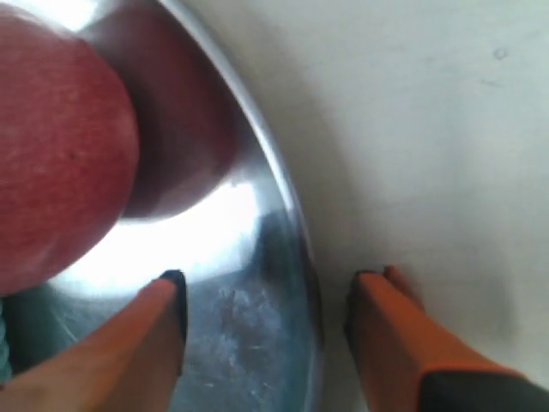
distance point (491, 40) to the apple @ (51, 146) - 105 mm
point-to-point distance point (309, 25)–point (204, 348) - 104 mm
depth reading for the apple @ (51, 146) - 99 mm
